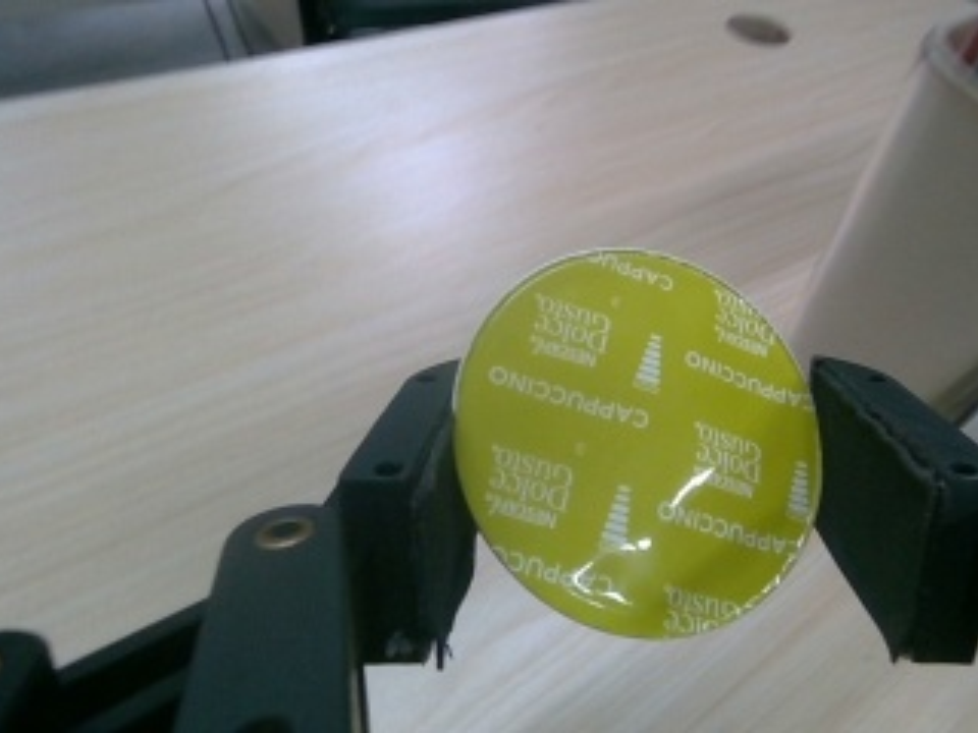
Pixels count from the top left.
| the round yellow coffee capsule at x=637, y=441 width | 1.8 inches |
